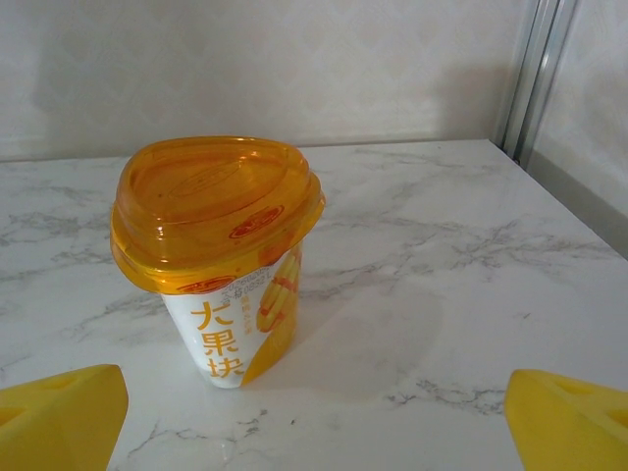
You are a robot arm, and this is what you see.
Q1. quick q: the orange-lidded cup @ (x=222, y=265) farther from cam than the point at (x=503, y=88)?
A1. no

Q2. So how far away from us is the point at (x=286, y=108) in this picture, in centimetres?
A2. 46.0 centimetres

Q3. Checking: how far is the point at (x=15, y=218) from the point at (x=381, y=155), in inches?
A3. 15.0 inches

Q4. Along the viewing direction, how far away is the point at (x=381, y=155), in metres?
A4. 0.454 metres

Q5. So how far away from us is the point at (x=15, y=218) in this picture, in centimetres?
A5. 35.8 centimetres

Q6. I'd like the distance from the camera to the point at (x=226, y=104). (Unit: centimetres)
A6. 45.2 centimetres

